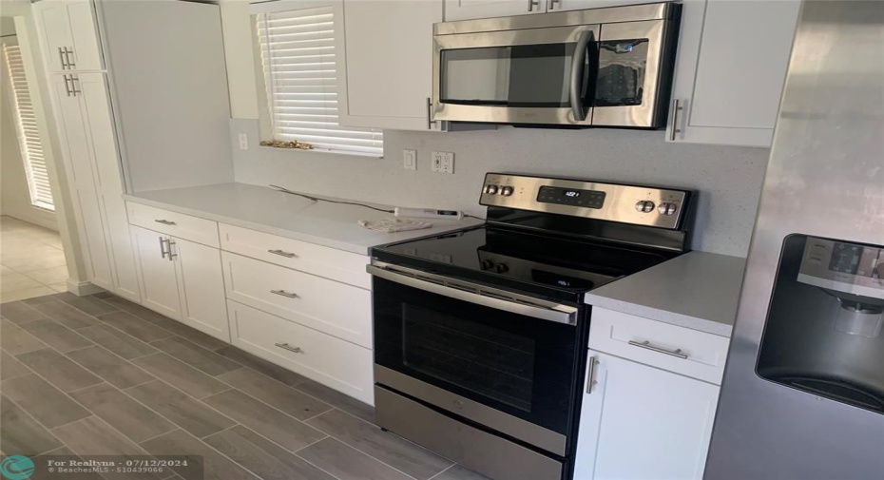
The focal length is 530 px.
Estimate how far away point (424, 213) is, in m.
2.553
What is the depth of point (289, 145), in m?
3.314
